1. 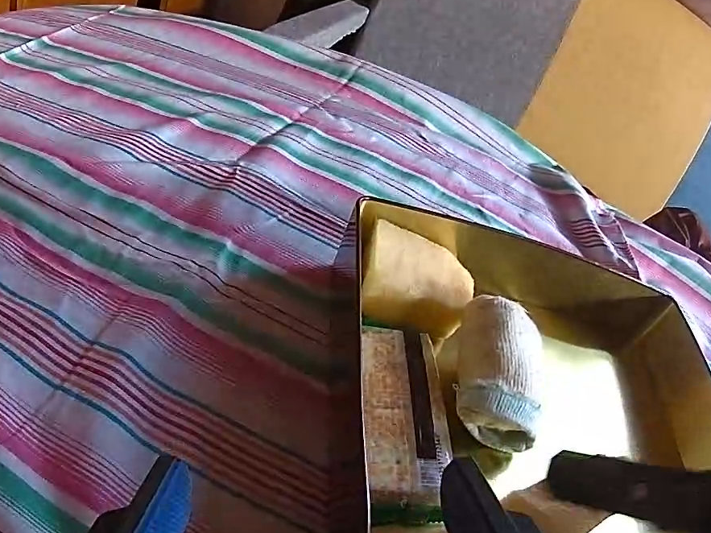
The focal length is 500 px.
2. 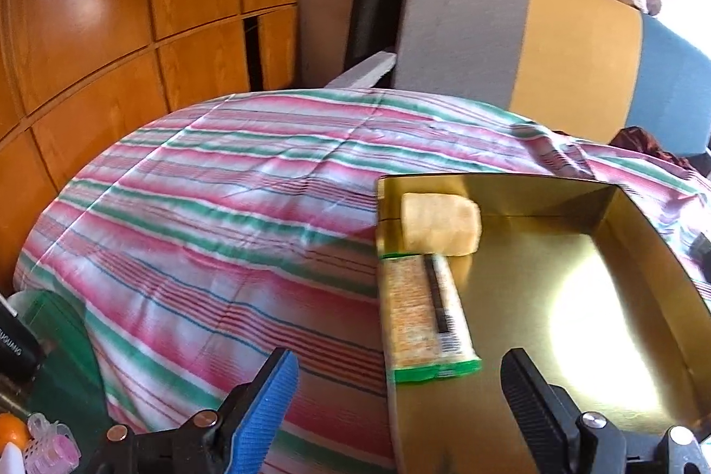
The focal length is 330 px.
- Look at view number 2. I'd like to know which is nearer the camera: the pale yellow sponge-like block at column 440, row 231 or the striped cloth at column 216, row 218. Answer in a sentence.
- The pale yellow sponge-like block is nearer the lens.
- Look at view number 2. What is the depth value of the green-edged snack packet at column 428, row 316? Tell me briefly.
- Around 22.2 centimeters.
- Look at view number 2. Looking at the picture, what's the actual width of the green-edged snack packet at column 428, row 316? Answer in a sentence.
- My estimate is 5.7 centimeters.
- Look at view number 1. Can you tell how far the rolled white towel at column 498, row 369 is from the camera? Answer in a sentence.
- I'd say 22.4 centimeters.
